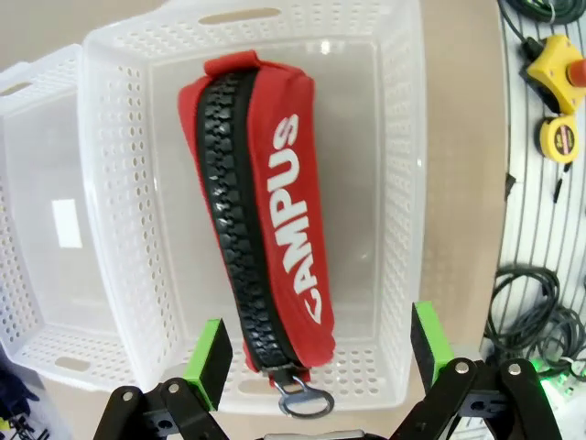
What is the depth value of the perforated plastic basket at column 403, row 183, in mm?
204 millimeters
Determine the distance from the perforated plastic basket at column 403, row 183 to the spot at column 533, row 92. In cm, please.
32.0 centimeters
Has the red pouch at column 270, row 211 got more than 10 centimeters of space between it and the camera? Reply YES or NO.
YES
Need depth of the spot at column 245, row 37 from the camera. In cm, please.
21.5 centimeters
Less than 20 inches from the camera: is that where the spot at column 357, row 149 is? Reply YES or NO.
YES
